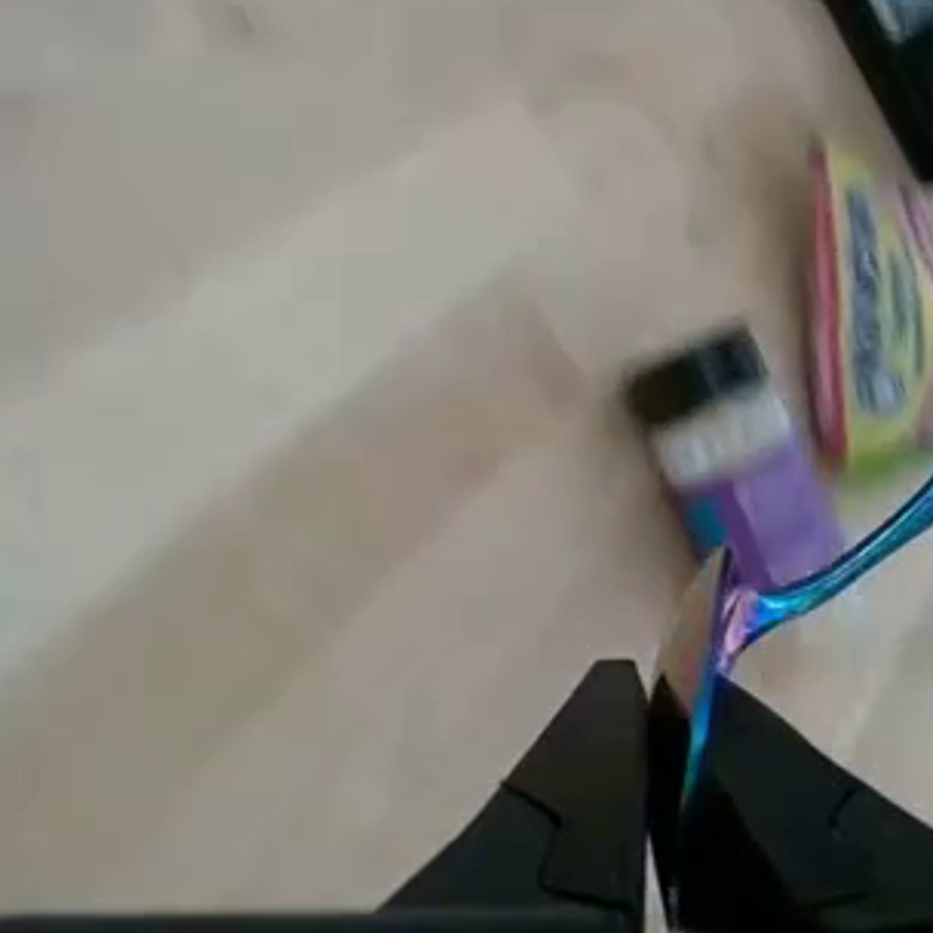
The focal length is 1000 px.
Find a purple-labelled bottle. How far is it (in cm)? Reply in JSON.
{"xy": [731, 452], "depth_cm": 32.7}
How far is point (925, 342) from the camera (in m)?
0.416
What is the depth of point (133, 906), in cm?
22.4
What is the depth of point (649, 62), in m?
0.395
